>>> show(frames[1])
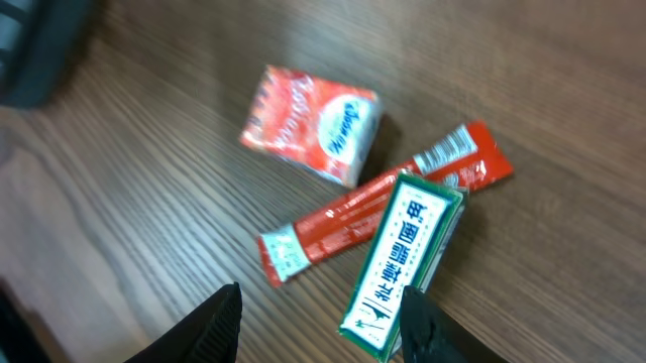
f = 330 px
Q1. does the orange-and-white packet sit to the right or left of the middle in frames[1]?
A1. right

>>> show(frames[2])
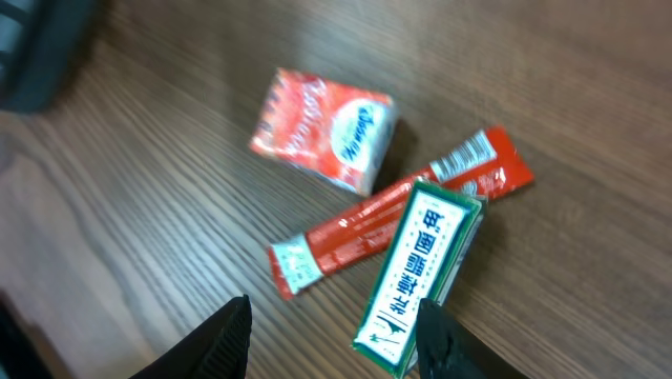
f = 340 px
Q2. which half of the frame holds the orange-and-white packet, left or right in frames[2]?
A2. right

